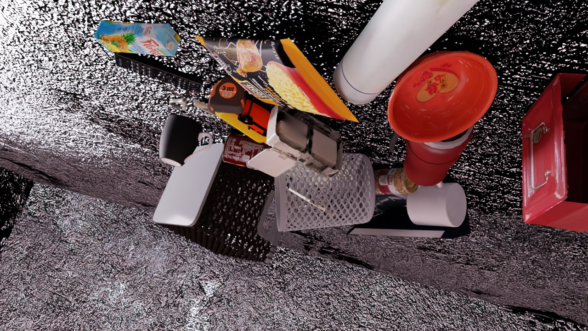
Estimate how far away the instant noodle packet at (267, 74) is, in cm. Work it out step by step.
Edges: (196, 37), (357, 121)
Real span ≈ 25.4 cm
Span in pixels = sqrt((357 - 196)^2 + (121 - 37)^2) = 182 px
Focal length ≈ 420 px
Distance = focal length * real span / span in pixels = 420 * 25.4 / 182 = 58.6 cm
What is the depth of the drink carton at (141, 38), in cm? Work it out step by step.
Edges: (94, 34), (179, 40)
Real span ≈ 12.6 cm
Span in pixels = sqrt((179 - 94)^2 + (40 - 34)^2) = 85 px
Distance = focal length * real span / span in pixels = 420 * 12.6 / 85 = 62.3 cm
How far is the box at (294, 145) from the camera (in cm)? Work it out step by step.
Edges: (247, 163), (341, 163)
Real span ≈ 16.3 cm
Span in pixels = 341 - 247 = 94 px
Distance = focal length * real span / span in pixels = 420 * 16.3 / 94 = 72.8 cm
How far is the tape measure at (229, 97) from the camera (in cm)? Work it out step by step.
Edges: (228, 76), (228, 113)
Real span ≈ 6.2 cm
Span in pixels = 113 - 76 = 37 px
Distance = focal length * real span / span in pixels = 420 * 6.2 / 37 = 70.4 cm
